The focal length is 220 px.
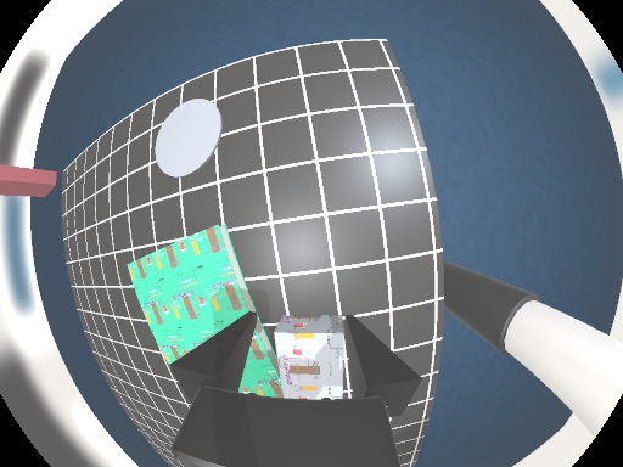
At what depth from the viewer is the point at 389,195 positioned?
194 millimetres

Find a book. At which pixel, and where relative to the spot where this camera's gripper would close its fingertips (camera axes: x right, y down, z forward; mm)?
(202, 303), offset (-104, 3, 28)

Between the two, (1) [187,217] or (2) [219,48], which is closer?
(1) [187,217]

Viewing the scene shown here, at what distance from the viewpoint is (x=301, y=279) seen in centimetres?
20.6

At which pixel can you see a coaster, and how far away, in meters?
[189,138], 0.204 meters

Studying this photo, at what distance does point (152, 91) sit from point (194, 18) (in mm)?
751

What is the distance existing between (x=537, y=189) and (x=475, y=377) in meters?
1.261

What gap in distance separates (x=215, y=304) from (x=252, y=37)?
4.857 feet

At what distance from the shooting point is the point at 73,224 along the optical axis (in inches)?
9.50

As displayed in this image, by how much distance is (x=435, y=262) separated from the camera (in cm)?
19.3

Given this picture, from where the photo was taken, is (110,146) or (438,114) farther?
(438,114)

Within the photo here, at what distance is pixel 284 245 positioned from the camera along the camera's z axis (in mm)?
205

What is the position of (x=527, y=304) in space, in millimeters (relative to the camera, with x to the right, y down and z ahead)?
(261, 86, 160)

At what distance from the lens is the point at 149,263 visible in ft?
0.668

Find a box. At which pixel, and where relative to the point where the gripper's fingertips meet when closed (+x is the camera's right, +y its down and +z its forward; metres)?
(310, 355), offset (0.009, 0.036, -0.002)

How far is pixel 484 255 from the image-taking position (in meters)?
0.874

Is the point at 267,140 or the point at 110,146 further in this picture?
the point at 110,146

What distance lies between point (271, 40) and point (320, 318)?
1416 mm

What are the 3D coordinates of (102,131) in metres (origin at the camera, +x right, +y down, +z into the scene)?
(-1.698, -0.827, 1.045)

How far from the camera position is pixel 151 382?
0.787 feet
